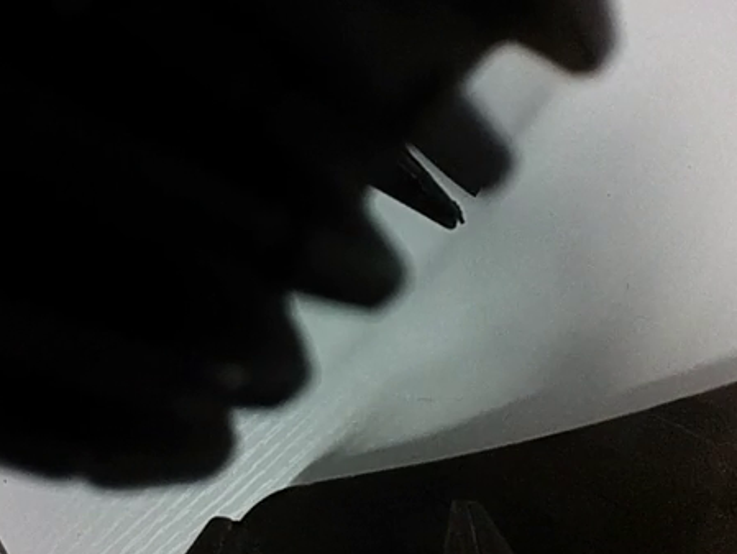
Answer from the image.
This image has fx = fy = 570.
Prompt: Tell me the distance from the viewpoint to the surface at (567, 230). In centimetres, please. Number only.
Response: 15.3

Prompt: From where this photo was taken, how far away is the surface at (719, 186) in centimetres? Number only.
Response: 14.9

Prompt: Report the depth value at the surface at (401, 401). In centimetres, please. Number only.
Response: 14.7

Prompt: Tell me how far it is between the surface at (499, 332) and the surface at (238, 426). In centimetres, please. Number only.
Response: 7.6

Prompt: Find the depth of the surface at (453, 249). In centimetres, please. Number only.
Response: 15.8

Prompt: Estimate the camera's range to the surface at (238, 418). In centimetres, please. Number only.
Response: 15.3

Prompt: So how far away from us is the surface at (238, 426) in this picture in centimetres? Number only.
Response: 15.2

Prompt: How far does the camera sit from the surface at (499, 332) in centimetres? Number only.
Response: 14.8

